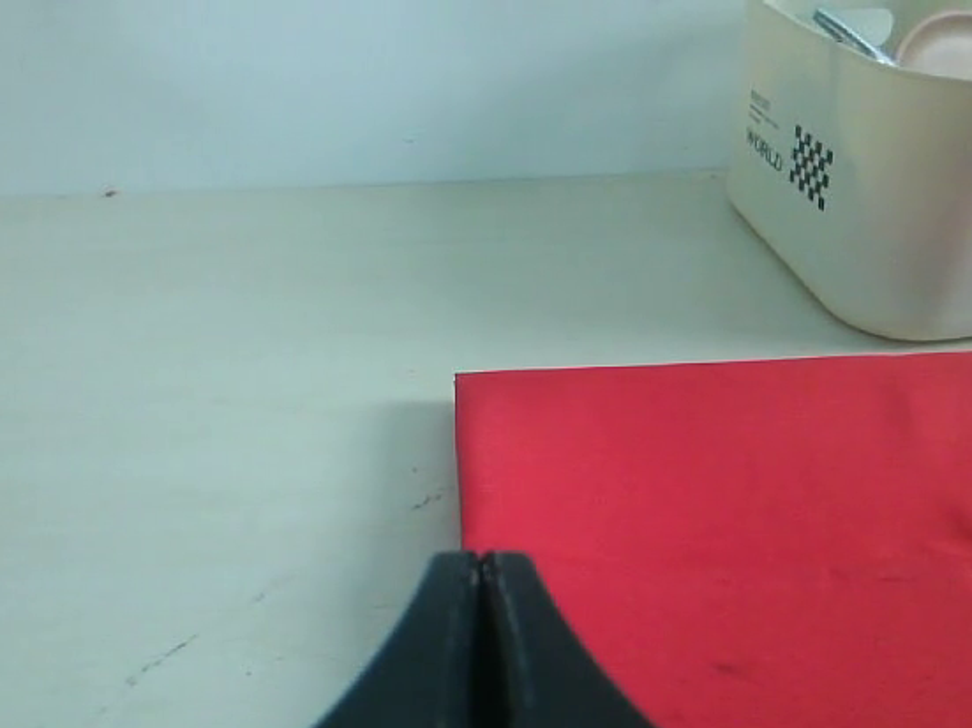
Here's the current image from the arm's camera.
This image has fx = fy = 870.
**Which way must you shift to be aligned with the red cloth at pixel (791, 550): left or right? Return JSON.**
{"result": "right"}

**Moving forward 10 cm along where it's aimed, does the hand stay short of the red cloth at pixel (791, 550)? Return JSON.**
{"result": true}

